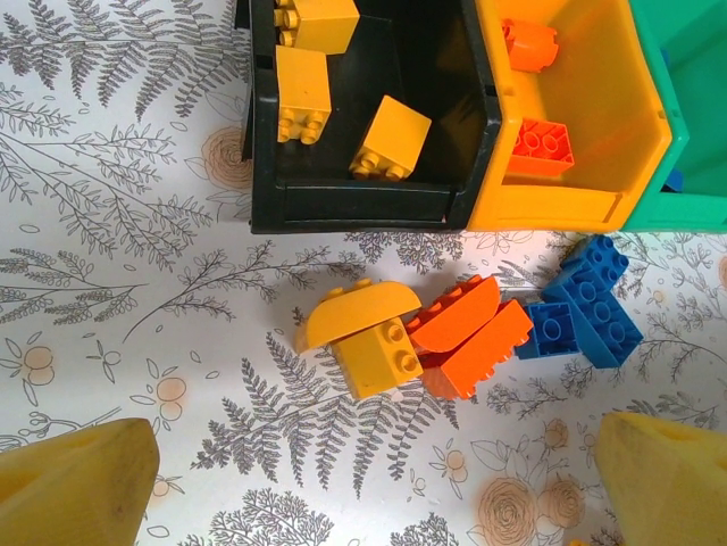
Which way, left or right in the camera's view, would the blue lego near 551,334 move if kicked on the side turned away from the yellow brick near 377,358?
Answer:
left
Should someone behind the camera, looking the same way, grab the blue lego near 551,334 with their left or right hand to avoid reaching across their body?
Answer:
right
